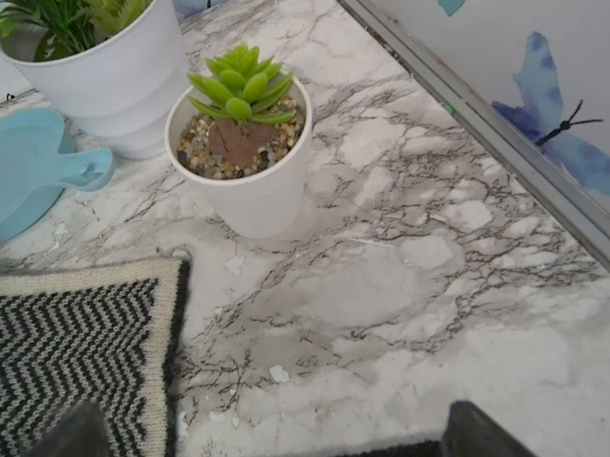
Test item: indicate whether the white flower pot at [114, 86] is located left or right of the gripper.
Left
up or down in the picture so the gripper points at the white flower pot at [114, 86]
Up
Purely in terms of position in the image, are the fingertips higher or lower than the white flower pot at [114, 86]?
Lower
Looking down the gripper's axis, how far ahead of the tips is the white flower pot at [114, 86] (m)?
0.202 m
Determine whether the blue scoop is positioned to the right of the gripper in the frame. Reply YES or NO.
NO
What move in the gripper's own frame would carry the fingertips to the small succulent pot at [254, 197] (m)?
0.008 m to the left; 0.009 m up; 0.131 m forward
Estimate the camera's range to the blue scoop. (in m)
0.341 m
